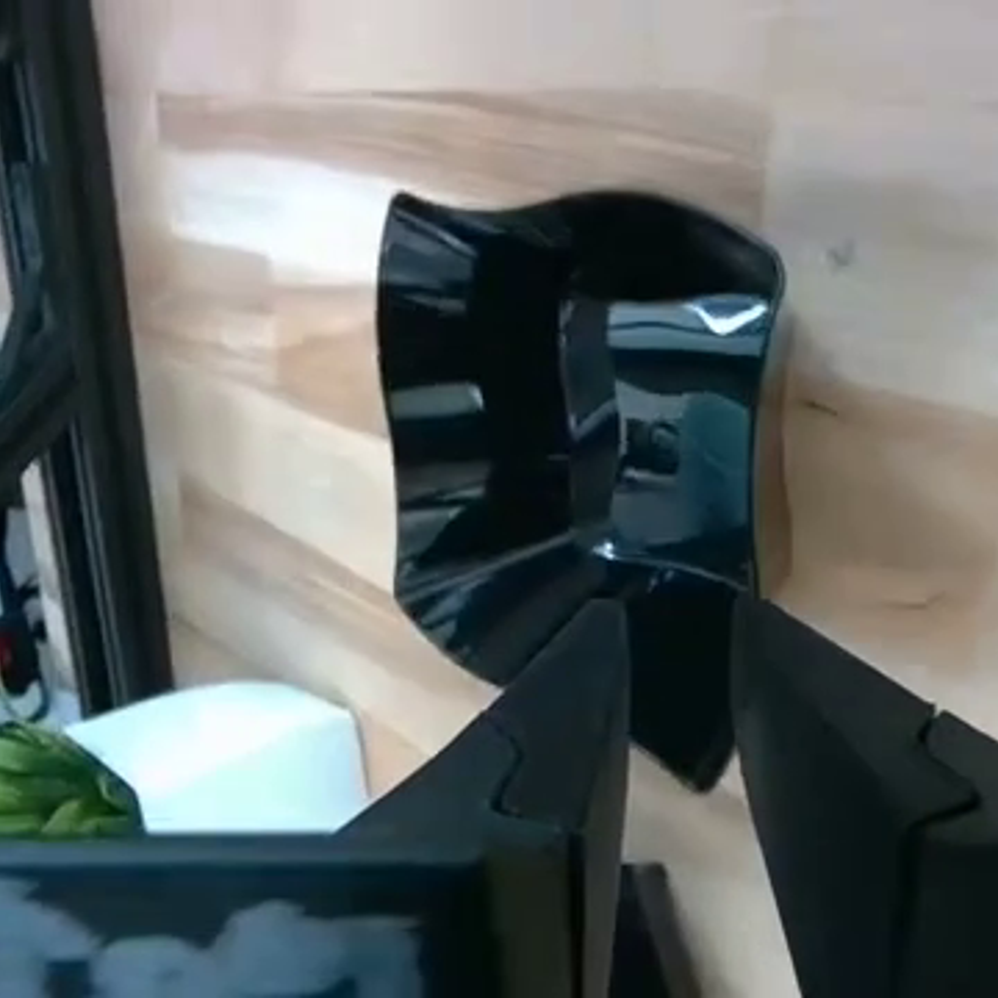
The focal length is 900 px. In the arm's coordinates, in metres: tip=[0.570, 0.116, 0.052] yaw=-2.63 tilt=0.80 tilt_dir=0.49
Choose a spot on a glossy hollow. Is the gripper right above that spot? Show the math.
Glossy hollow: at (575, 309)
Spot straight below the gripper: (909, 532)
Gap right in the image ≈ -0.059 m
Gap up in the image ≈ 0.031 m
Image right, in the arm's axes = (cos(yaw), sin(yaw)) = (cos(-2.63), sin(-2.63)) = (-0.872, -0.490)
Image up, in the arm's axes = (-sin(yaw), cos(yaw)) = (0.490, -0.872)
Move = gap right * image right + gap up * image up = -0.059 * (-0.872, -0.490) + 0.031 * (0.490, -0.872) = (0.067, 0.002) m
New position = tip + move = (0.570, 0.116) + (0.067, 0.002) = (0.637, 0.118) m
Length of the move = sqrt(0.067^2 + 0.002^2) = 0.067 m
Lined up (within 0.02 m)? 0.067 >= 0.02, so no
